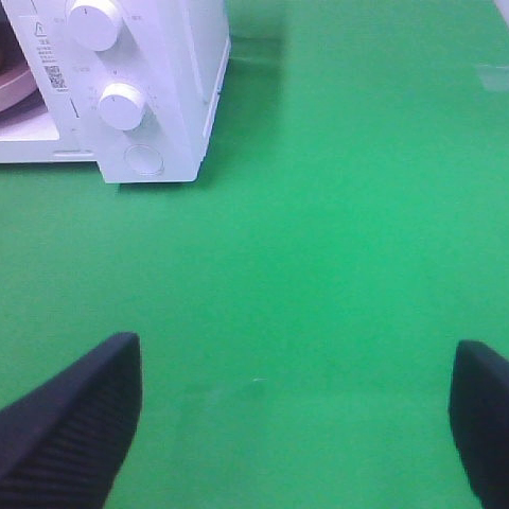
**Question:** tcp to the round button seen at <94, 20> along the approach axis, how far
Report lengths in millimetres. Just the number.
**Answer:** 323

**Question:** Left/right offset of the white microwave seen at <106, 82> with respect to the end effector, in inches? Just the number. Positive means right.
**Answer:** -6.0

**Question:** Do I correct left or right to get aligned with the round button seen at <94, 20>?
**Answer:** left

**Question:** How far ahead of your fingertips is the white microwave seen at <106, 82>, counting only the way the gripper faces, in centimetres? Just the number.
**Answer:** 35.9

